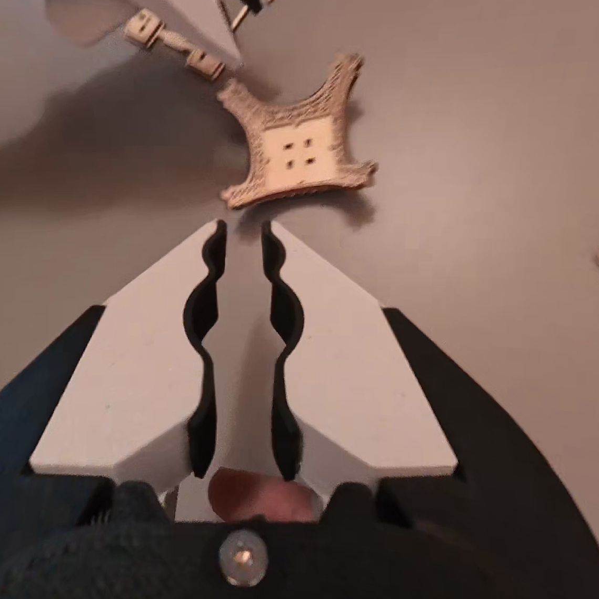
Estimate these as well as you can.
the spot at x=209, y=306 compared to the spot at x=591, y=153, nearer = the spot at x=209, y=306
the spot at x=177, y=225 to the spot at x=591, y=153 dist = 8 inches
depth to the spot at x=177, y=225 = 9 inches
the spot at x=390, y=484 camera range = 3 inches
the spot at x=255, y=252 depth (from camera) = 9 inches
distance the spot at x=209, y=306 to the spot at x=255, y=252 = 5 inches
front-most of the spot at x=475, y=573, the spot at x=9, y=337 = the spot at x=475, y=573
true distance the spot at x=9, y=337 to the spot at x=390, y=484 = 10 inches
